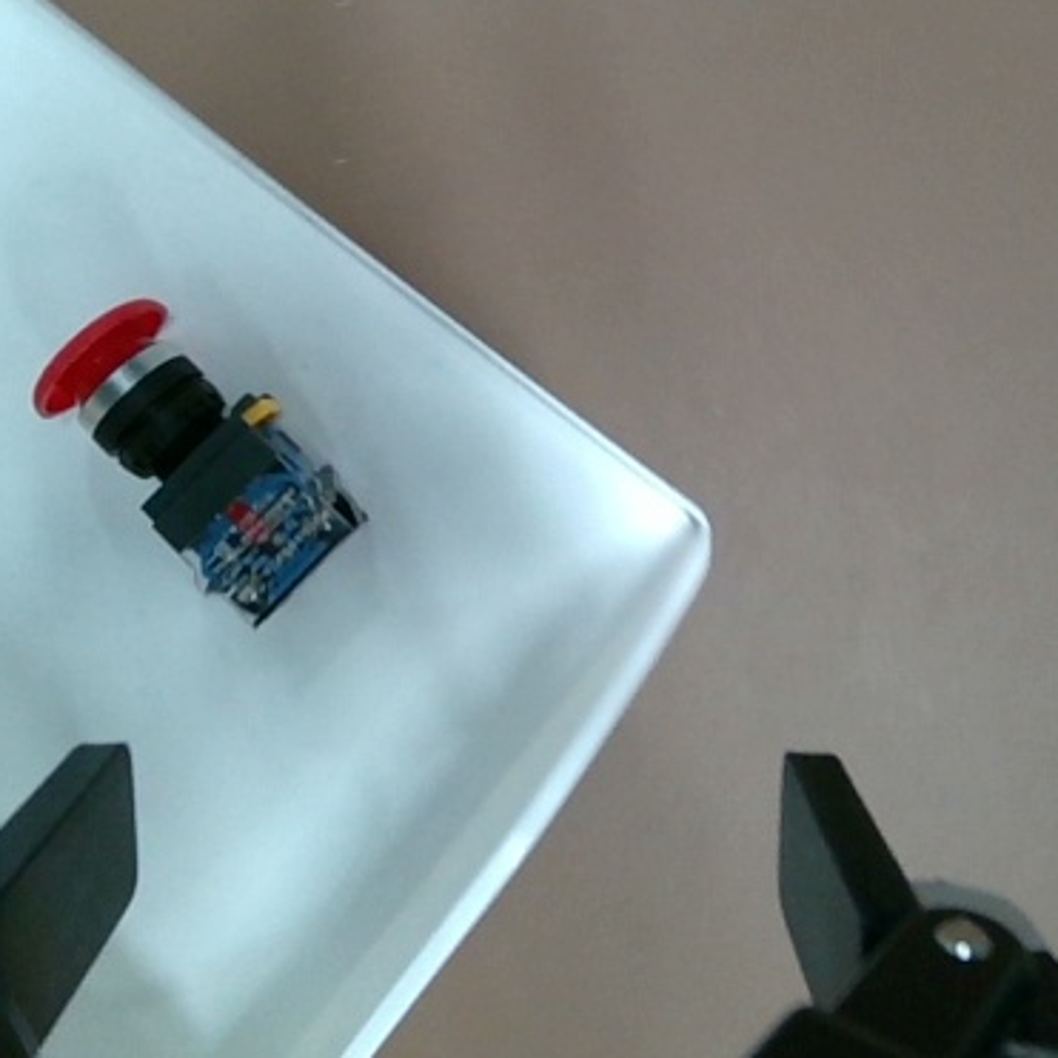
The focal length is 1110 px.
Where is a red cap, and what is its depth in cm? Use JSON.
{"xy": [124, 329], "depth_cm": 26.0}
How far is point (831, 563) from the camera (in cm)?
41.5
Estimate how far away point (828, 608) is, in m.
0.414
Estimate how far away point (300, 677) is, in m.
0.280
